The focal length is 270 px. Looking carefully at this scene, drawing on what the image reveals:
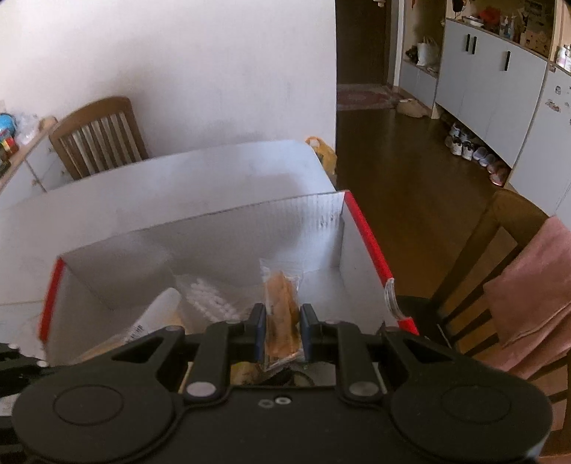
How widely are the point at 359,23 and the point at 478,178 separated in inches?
69.45

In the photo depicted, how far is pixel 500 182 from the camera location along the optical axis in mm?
1409

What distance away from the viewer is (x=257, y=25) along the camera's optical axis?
2.696 ft

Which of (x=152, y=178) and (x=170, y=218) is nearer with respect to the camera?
(x=170, y=218)

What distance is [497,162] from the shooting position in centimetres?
144.6

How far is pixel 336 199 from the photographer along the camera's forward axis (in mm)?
219

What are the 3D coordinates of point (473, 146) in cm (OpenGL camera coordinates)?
(137.0, 64.0, -160.9)

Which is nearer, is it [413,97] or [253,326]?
[253,326]

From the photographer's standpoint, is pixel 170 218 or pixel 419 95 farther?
pixel 419 95

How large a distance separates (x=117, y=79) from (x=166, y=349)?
119.9 centimetres

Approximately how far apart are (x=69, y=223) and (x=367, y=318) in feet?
1.617

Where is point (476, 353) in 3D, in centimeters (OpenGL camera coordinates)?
(39.3, -24.2, -42.4)

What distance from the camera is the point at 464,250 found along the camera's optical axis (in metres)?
0.456

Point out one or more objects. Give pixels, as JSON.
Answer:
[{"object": "clear wrapper", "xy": [280, 307]}, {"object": "wooden chair", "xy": [490, 244]}, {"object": "pink cloth", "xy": [541, 289]}]

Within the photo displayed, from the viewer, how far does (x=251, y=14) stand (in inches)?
30.84

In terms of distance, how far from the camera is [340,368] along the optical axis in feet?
0.215

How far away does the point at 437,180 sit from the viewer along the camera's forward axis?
1498mm

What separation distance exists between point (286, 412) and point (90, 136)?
1307 millimetres
